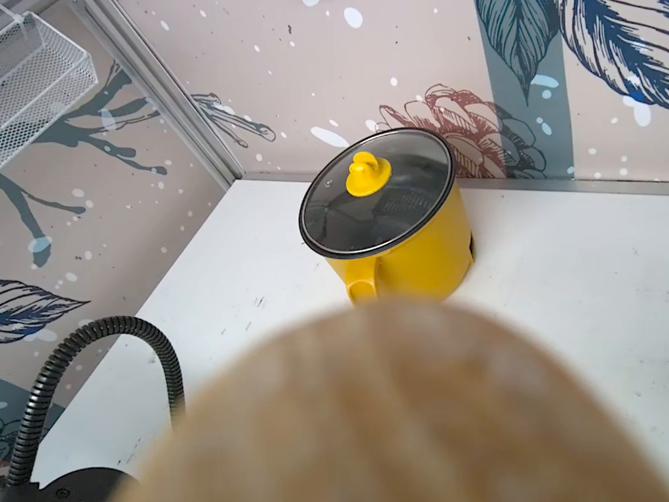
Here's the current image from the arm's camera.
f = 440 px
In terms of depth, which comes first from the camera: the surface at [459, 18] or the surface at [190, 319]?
the surface at [459, 18]
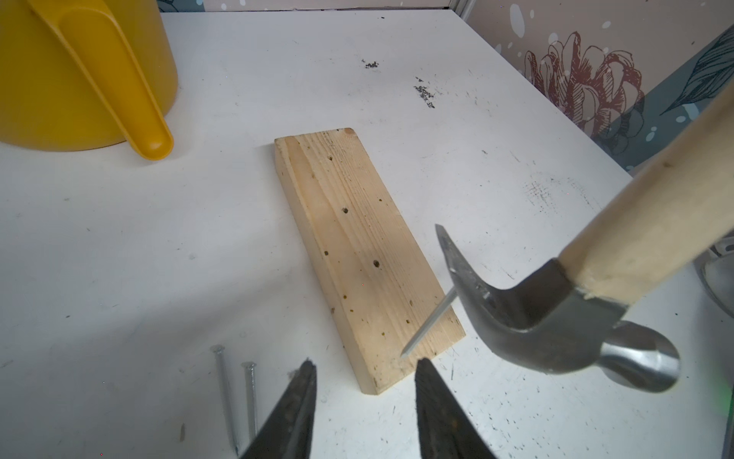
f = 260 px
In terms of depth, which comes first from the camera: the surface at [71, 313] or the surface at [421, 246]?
the surface at [71, 313]
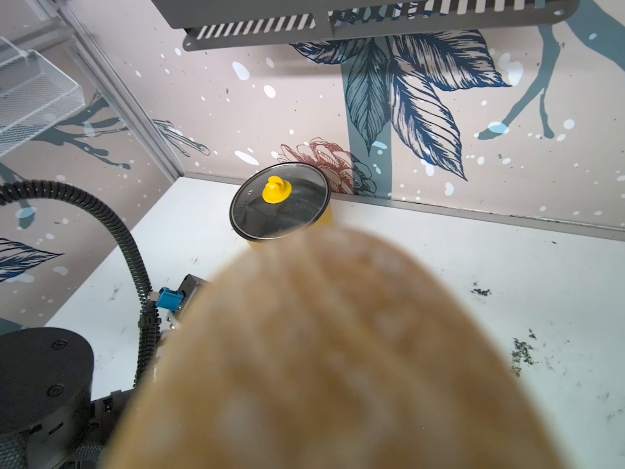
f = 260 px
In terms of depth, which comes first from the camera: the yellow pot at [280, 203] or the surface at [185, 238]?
the yellow pot at [280, 203]
